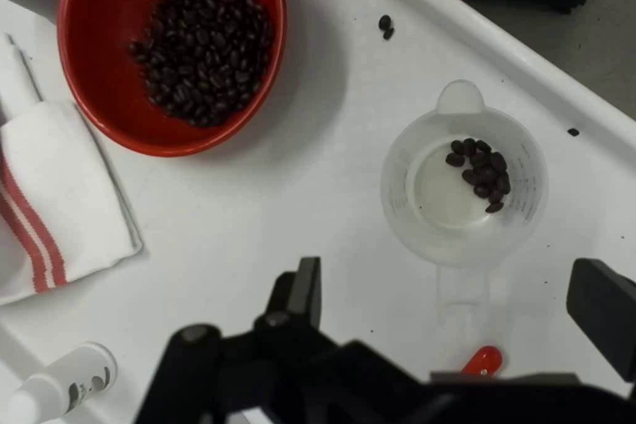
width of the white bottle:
38mm
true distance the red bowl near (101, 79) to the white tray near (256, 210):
144mm
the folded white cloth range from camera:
364mm
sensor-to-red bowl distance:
328mm
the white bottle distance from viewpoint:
348mm
